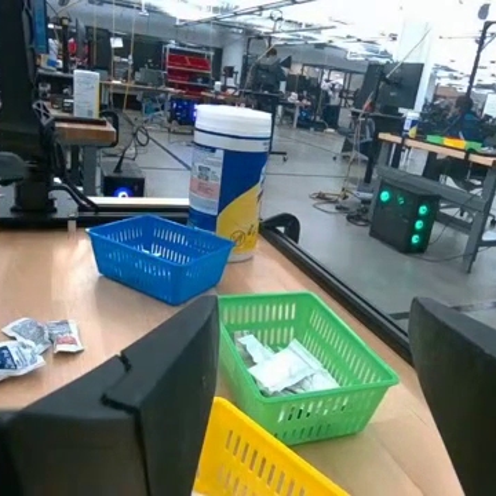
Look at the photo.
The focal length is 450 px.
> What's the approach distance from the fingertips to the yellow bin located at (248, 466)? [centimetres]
10.8 cm.
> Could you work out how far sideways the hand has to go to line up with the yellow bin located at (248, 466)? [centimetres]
Left: 2.2 cm.
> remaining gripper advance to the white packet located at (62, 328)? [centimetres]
29.4 cm.
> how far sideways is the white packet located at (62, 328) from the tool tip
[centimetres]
Left: 21.6 cm.
